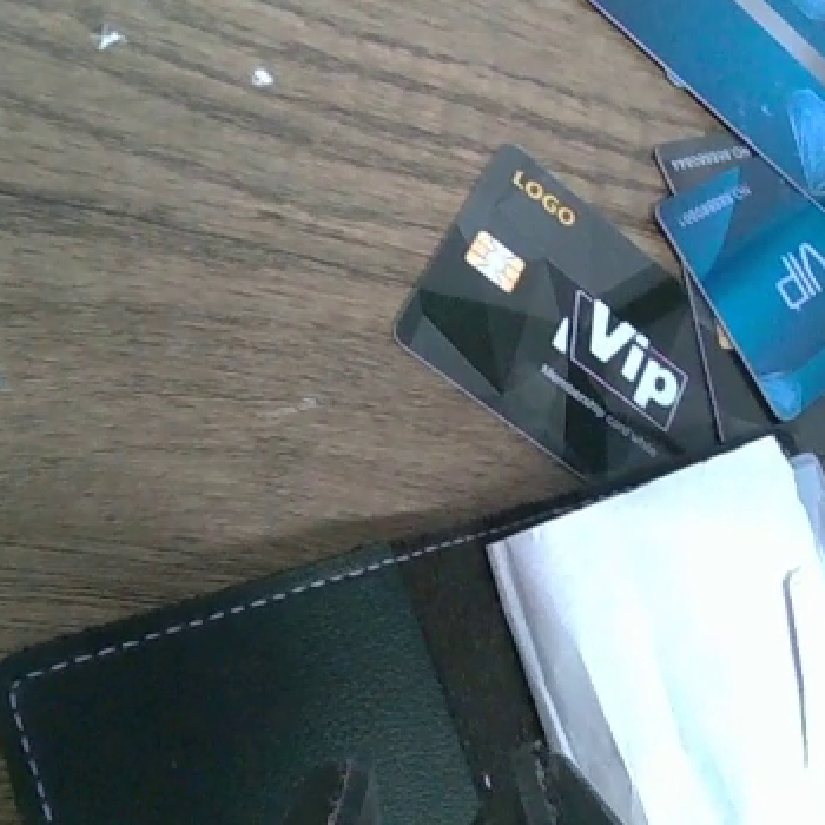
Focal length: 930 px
**Question:** If something struck the black Vip card at pixel (538, 307) on its left as seen in the photo, would the black Vip card at pixel (538, 307) move toward the edge or the middle of the frame?
**Answer:** the edge

**Question:** Gust hitting the card holder at pixel (166, 731) on its centre-facing side: would it move right or left in the photo?
**Answer:** left

**Question:** Which vertical edge of the picture, right or left, is nearest to the card holder at pixel (166, 731)?
**Answer:** left

